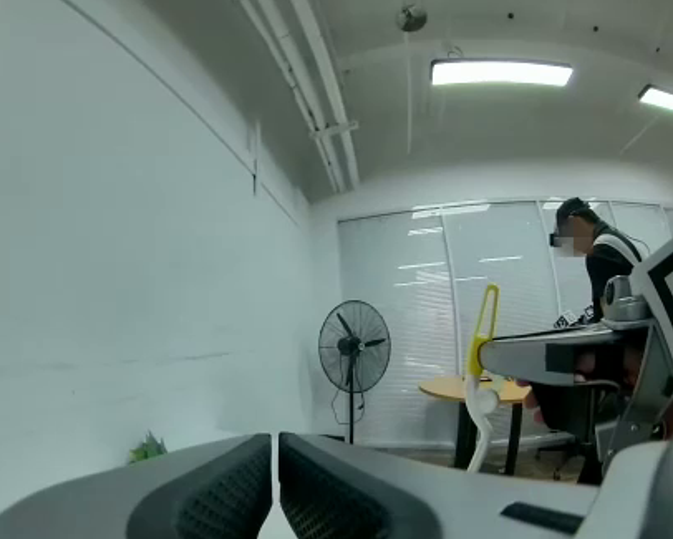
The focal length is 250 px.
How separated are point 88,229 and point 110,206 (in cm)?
10.9

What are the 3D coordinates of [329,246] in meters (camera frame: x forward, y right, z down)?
(3.018, -0.084, -0.276)

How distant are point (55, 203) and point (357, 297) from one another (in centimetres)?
266.2

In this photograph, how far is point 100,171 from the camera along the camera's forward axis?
0.51 metres

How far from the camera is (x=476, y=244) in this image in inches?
113.07

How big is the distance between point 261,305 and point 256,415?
639 mm

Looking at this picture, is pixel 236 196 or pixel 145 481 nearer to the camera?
pixel 145 481

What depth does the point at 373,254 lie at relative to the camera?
116.93 inches

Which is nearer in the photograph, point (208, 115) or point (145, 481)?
point (145, 481)

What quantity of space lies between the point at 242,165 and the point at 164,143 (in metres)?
0.69

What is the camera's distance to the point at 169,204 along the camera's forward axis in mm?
794

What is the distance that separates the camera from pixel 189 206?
91.0cm

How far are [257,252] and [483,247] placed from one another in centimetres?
255.7

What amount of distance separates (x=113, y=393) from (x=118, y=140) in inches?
30.76

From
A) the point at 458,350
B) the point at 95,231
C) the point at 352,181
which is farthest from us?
the point at 352,181

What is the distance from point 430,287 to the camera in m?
2.81

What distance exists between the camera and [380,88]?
2818 mm

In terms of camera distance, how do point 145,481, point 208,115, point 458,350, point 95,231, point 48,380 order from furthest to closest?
point 458,350, point 208,115, point 95,231, point 48,380, point 145,481

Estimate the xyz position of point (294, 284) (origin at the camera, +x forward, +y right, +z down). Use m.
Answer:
(2.122, -0.356, 0.123)

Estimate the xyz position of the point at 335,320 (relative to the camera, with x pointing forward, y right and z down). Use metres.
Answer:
(2.160, 0.001, 0.441)

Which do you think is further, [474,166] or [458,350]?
[474,166]

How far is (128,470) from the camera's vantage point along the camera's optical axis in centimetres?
4.5

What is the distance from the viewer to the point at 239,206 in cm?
134.6
